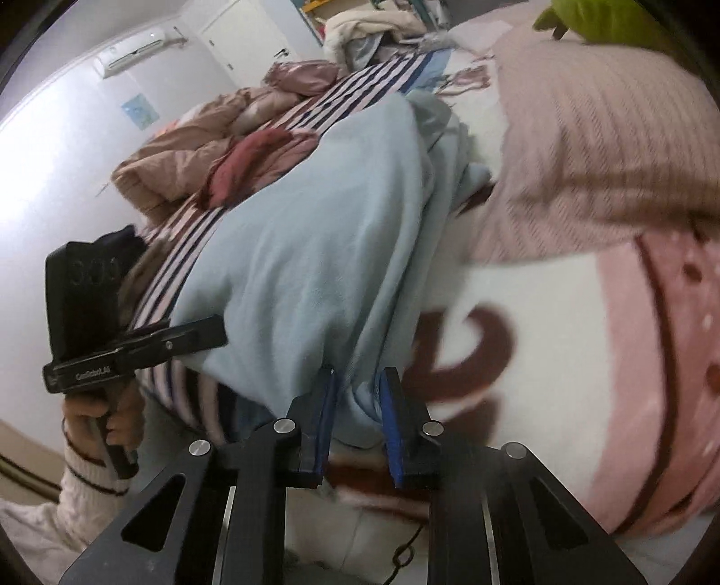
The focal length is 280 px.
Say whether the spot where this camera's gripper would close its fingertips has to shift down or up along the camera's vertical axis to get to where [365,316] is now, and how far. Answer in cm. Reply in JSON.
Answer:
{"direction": "up", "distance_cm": 3.2}

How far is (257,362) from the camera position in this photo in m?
0.105

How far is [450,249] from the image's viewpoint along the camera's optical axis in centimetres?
16.2

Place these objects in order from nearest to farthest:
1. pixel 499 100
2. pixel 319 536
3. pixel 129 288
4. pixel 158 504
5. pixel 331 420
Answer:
pixel 158 504 → pixel 331 420 → pixel 319 536 → pixel 499 100 → pixel 129 288

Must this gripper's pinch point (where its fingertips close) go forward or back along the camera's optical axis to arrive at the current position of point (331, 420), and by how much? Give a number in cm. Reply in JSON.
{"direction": "back", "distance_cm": 4.3}

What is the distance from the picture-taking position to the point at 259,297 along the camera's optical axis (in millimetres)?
110

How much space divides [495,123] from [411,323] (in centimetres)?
26.0

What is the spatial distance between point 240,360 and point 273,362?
0.019m

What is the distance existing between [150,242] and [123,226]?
175.2cm

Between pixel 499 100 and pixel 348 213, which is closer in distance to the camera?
pixel 348 213

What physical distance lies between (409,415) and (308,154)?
0.441m

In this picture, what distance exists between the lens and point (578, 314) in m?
0.098

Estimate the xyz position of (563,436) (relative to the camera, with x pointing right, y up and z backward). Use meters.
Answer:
(0.084, -0.053, -0.078)

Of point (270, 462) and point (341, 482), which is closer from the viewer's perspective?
point (270, 462)

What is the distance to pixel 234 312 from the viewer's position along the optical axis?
117mm

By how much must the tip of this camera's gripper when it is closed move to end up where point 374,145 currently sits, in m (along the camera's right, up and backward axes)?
(0.010, 0.121, 0.000)

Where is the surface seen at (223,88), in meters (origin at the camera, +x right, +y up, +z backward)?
(-1.630, 2.697, -2.356)

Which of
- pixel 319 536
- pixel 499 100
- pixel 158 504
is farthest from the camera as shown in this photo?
pixel 499 100

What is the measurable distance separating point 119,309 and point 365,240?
52.6cm

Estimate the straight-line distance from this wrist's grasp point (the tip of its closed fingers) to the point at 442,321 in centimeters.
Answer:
5.4

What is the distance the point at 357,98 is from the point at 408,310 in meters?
0.696

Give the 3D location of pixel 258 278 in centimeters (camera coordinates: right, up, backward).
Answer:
(-4.1, 1.2, -11.4)

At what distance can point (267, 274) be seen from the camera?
112 millimetres

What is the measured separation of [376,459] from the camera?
0.402 feet

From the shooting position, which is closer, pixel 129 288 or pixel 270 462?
pixel 270 462

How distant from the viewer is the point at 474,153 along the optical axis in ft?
0.695

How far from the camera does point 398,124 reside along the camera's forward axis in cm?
12.6
